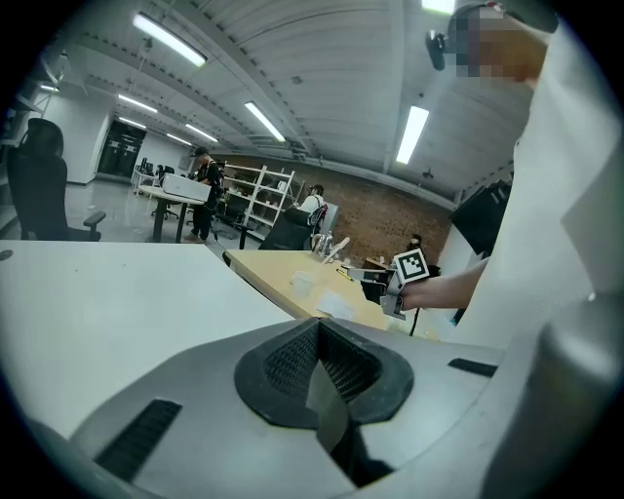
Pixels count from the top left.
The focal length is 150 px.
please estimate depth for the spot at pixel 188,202 Close to 59.7 inches.
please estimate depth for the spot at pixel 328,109 Close to 76.0 inches.
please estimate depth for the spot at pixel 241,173 Close to 156.9 inches.
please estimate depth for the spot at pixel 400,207 Close to 124.1 inches.
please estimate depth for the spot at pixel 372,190 Close to 132.0 inches.
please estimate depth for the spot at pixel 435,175 Close to 93.7 inches.
